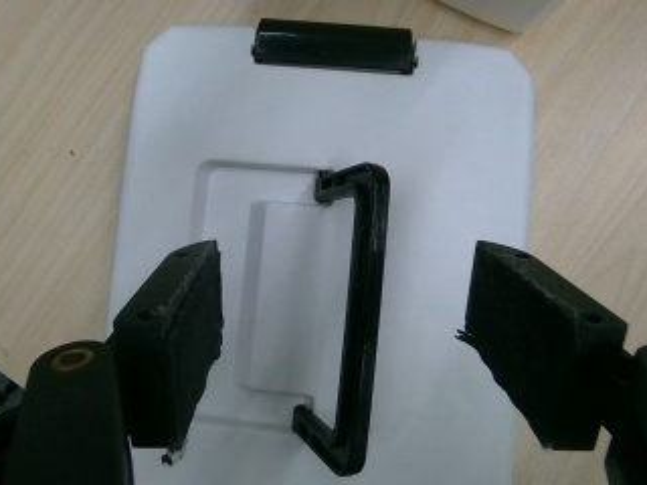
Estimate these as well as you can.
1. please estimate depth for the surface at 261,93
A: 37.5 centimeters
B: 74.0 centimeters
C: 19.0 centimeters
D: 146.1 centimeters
C
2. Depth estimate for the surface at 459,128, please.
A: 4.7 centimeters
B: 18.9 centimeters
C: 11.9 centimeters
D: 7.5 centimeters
B
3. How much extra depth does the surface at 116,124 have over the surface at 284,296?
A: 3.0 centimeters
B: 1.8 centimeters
A
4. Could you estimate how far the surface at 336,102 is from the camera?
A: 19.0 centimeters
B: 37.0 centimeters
A
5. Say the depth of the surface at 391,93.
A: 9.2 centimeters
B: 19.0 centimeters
B
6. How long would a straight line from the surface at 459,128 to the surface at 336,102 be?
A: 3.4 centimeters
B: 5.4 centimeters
B
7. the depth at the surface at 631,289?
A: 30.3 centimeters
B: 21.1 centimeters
B
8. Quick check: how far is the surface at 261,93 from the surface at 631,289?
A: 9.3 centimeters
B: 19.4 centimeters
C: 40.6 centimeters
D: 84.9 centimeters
B
